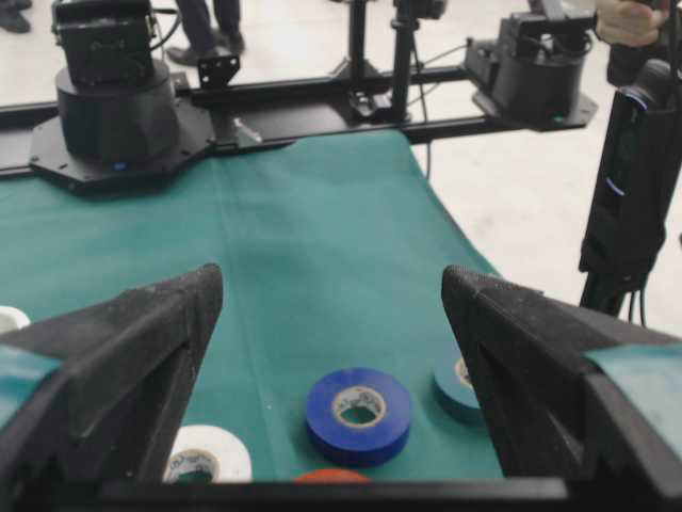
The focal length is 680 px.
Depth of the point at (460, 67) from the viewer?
Around 40.7 inches.
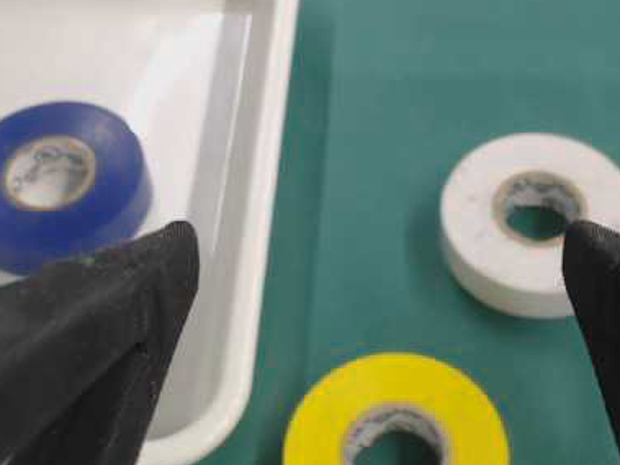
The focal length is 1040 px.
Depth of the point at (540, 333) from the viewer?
Around 15.4 inches.
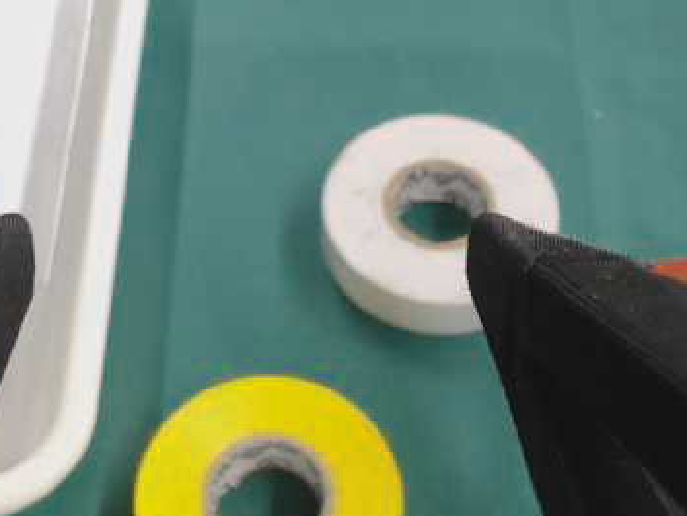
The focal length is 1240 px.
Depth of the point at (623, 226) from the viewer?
Around 17.0 inches.
